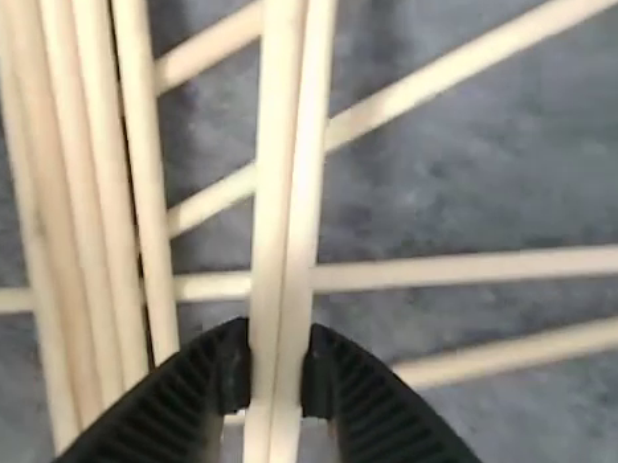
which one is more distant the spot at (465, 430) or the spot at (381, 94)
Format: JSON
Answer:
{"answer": "spot at (465, 430)"}
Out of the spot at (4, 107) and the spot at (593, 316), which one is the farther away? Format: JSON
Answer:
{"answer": "spot at (593, 316)"}
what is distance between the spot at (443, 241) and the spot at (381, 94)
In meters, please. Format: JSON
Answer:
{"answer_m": 0.036}
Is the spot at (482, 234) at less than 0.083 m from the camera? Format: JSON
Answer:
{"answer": false}
